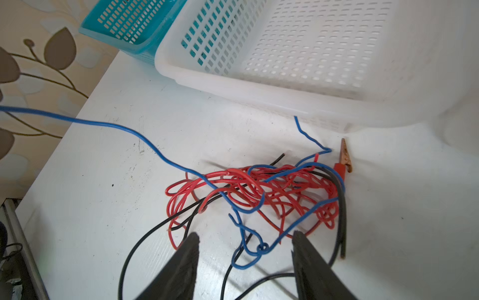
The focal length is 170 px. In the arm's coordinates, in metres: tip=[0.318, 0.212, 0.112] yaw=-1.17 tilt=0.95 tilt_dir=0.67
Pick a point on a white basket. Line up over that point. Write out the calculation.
White basket: pixel (300, 57)
Where the gripper would land: (276, 235)
Gap right in the picture ≈ 0.055 m
Gap up in the picture ≈ 0.218 m
Picture right, in the arm's axes = (cos(yaw), sin(yaw)) = (cos(-1.17), sin(-1.17)) = (0.390, -0.921)
Picture up, in the arm's axes = (-sin(yaw), cos(yaw)) = (0.921, 0.390)
Move = gap right * picture right + gap up * picture up = 0.055 * (0.390, -0.921) + 0.218 * (0.921, 0.390) = (0.222, 0.034) m
Goal = tip + move = (0.318, 0.212) + (0.222, 0.034) = (0.540, 0.246) m
Distance to move = sqrt(0.222^2 + 0.034^2) = 0.225 m
Lined up before moving (within 0.02 m)? 0.225 >= 0.02, so no
